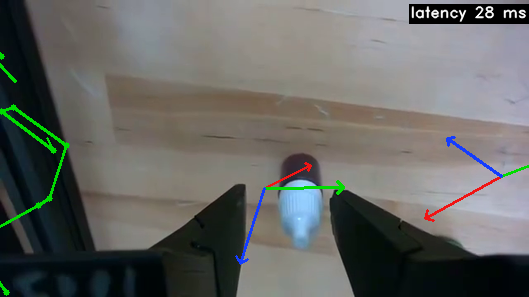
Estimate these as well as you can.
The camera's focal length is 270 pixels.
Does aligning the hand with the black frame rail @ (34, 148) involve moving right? Nope
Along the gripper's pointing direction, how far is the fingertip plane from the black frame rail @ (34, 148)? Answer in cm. 2.5
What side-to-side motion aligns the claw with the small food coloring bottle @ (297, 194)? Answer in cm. right: 0.3
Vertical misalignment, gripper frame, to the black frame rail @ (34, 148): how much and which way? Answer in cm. up: 1.2
